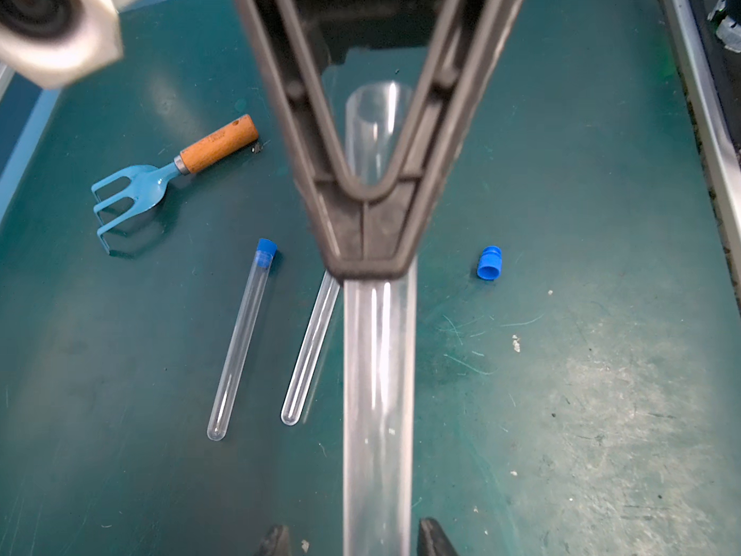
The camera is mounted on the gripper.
Of the test tube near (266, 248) or the blue stopper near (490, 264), which one would someone be wrong to call the one on the left in this photo?
A) the test tube B) the blue stopper
Answer: B) the blue stopper
If the test tube drifted to the right in the image, would it gain clearance from the blue stopper?
A) no B) yes
Answer: A) no
